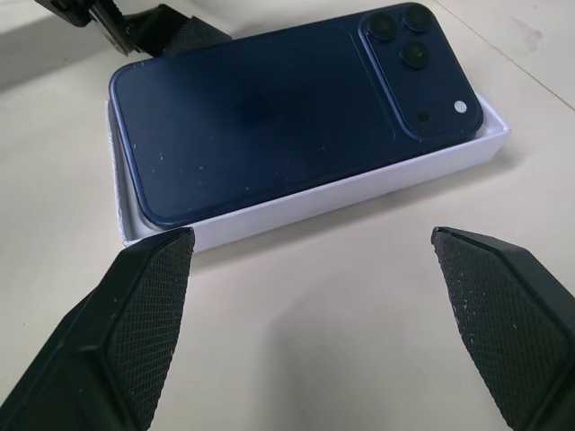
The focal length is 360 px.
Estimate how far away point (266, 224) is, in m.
0.162
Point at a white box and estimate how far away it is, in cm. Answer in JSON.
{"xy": [243, 224], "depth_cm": 15.5}
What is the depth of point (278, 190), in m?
0.153
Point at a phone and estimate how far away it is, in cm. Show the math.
Position in the image: (236, 125)
Edge pixels: (125, 153), (457, 63)
Size in the image = sqrt((457 - 125)**2 + (153 - 63)**2) = 344 px
True size ~ 16.7 cm
Depth = focal length * true size / size in the image = 360 * 16.7 / 344 = 17.5 cm
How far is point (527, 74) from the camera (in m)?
0.230
